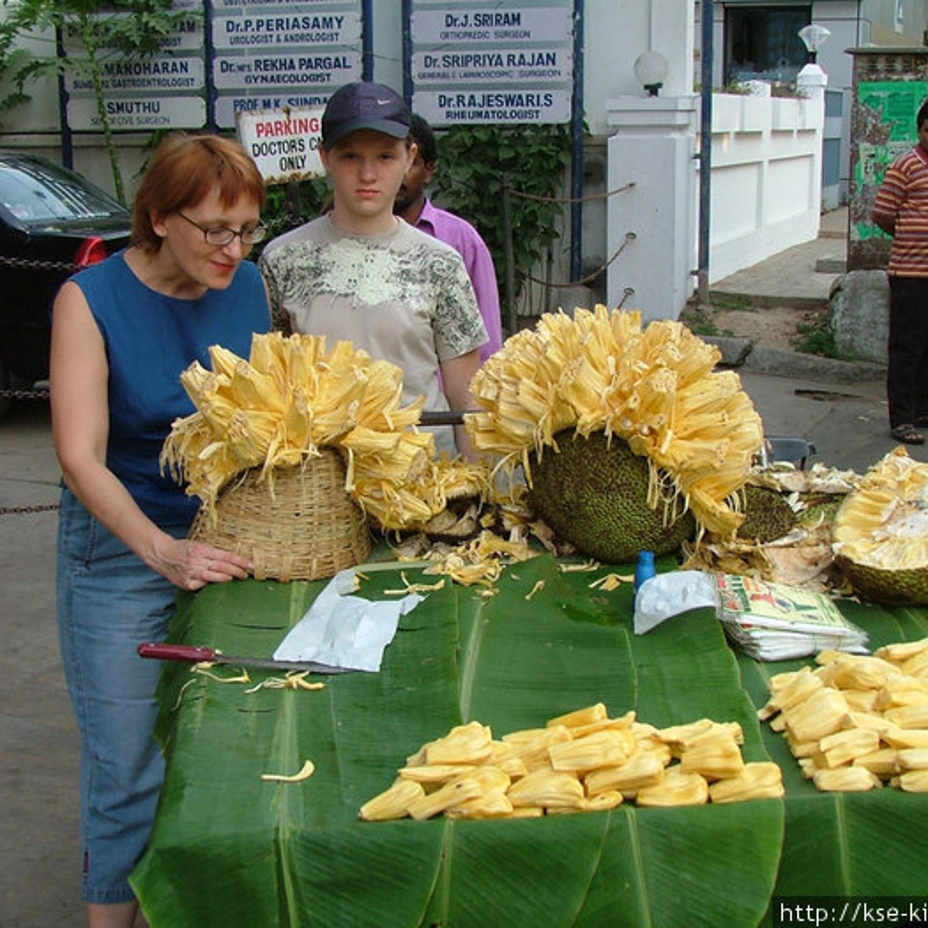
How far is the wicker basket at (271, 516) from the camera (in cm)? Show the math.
Opposite edges: (194, 527), (370, 527)
Physical span parallel to the image plane ≈ 34.6 cm
Span in the image = 370 − 194 = 176 px
Focal length ≈ 1240 px
Distance = focal length × physical span ÷ span in the image = 1240 × 34.6 ÷ 176 = 243.8 cm
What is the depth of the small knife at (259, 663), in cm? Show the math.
Opposite edges: (137, 649), (355, 671)
Physical span parallel to the image plane ≈ 37.6 cm
Span in the image = √((355 − 137)² + (671 − 649)²) = 219 px
Distance = focal length × physical span ÷ span in the image = 1240 × 37.6 ÷ 219 = 212.9 cm
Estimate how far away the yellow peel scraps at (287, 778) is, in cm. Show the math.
Opposite edges: (261, 780), (314, 763)
Physical span parallel to the image plane ≈ 8.2 cm
Span in the image = √((314 − 261)² + (780 − 763)²) = 56 px
Distance = focal length × physical span ÷ span in the image = 1240 × 8.2 ÷ 56 = 181.6 cm
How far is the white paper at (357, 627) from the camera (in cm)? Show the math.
Opposite edges: (273, 657), (423, 596)
Physical span parallel to the image plane ≈ 29.3 cm
Span in the image = √((423 − 273)² + (657 − 596)²) = 162 px
Distance = focal length × physical span ÷ span in the image = 1240 × 29.3 ÷ 162 = 224.3 cm
